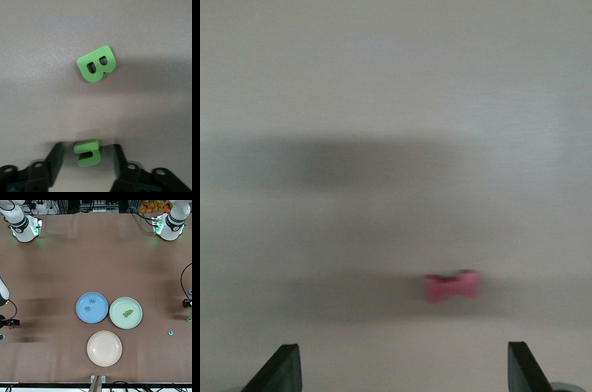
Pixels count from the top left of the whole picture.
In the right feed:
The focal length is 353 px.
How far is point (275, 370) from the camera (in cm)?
12.5
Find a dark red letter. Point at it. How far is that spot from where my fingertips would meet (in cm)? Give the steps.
Where the fingertips would meet: at (405, 347), depth ~ 16.4 cm
Dark red letter: at (452, 286), depth ~ 22.7 cm
Forward = object depth - fingertip depth = 22.7 - 16.4 = 6.3 cm
Right of the fingertips ~ 2.6 cm
Down from the fingertips ~ -1.7 cm
Straight-line distance = sqrt(forward**2 + right**2 + down**2) = sqrt(6.3**2 + 2.6**2 + (-1.7)**2) = 7.0 cm
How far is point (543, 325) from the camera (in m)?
0.230
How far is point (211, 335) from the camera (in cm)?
24.2
